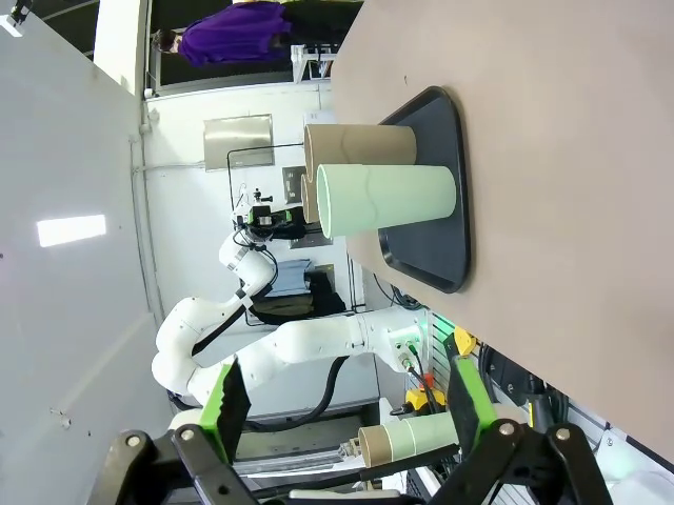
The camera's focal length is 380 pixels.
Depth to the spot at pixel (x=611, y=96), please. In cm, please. around 19.5cm
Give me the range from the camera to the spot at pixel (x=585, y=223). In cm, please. around 24.6cm
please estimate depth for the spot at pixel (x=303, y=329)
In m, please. around 0.907m
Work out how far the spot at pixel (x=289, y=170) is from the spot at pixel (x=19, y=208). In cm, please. around 289.1cm
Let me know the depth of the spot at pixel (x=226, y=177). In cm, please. around 406.7cm
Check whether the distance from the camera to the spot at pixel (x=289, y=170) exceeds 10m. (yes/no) no
